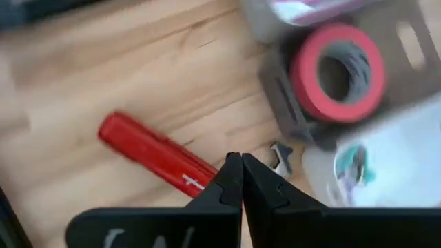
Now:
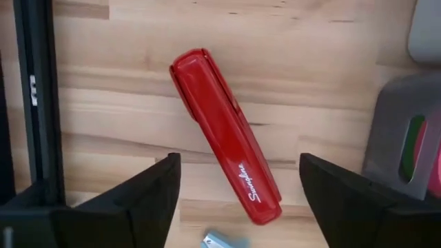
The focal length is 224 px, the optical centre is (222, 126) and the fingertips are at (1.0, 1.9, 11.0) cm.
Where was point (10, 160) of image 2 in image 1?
out of view
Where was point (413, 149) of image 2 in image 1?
[288, 100]
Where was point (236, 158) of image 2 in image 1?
[179, 174]
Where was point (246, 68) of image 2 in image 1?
[160, 107]
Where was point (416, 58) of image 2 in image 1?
[264, 43]
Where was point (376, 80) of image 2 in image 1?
[252, 69]
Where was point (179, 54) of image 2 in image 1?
[100, 124]
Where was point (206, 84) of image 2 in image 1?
[129, 134]
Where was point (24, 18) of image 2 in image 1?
out of view
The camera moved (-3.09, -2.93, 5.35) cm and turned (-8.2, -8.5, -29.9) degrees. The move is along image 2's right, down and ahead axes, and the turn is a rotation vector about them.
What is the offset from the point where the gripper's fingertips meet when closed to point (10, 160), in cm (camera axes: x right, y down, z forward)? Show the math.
In image 1: out of view, so can't triangulate
Estimated depth ≈ 22.8 cm
Right of the camera ≈ -21.9 cm
Down from the camera ≈ 3.6 cm
From the fingertips = (right, down, depth) − fingertips = (-21.9, 3.6, 22.8) − (1.0, 1.9, 11.0) = (-22.9, 1.7, 11.8) cm
Between the fingers? no
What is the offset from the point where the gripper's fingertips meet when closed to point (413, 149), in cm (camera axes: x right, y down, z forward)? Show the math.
In image 1: (288, 100)
Lens distortion: small
With the camera's turn undone = (288, 100) rotated by (8.2, 8.5, 29.9) degrees = (339, 114)
Disparity in x = 339 − 413 = -74 px
Pixels from centre = 339 − 222 = 117 px
Depth = (focal length × move right − pixels from centre × move ahead) ÷ disparity = (224 × (-3.09) − 117 × 5.35) ÷ (-74) = (-692.16 − 625.95) ÷ (-74) = -1318.11 ÷ (-74) = 17.8 cm
Right of the camera ≈ 15.4 cm
Down from the camera ≈ 1.9 cm
From the fingertips = (right, down, depth) − fingertips = (15.4, 1.9, 17.8) − (1.0, 1.9, 11.0) = (14.4, 0.0, 6.8) cm
Between the fingers? no
